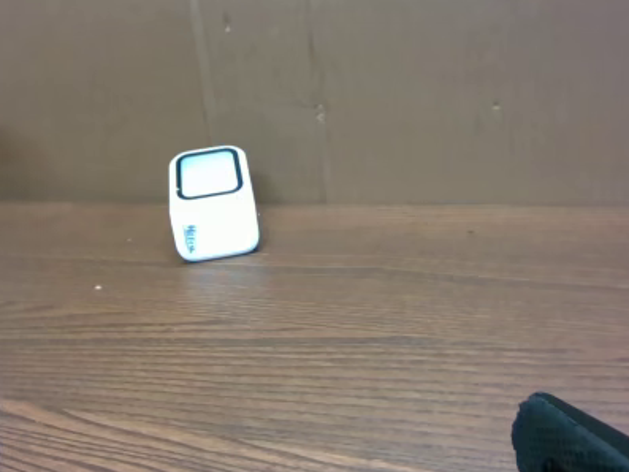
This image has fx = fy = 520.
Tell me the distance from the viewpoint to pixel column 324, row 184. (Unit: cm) As far as I can tell, pixel column 324, row 184 is 64.9cm from the camera.
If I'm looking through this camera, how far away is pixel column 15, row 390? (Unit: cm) The estimated depth of pixel column 15, row 390 from the camera is 38.1cm.
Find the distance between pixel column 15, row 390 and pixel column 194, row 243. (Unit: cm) The distance of pixel column 15, row 390 from pixel column 194, row 243 is about 21.7cm.
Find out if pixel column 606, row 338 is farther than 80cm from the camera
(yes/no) No.
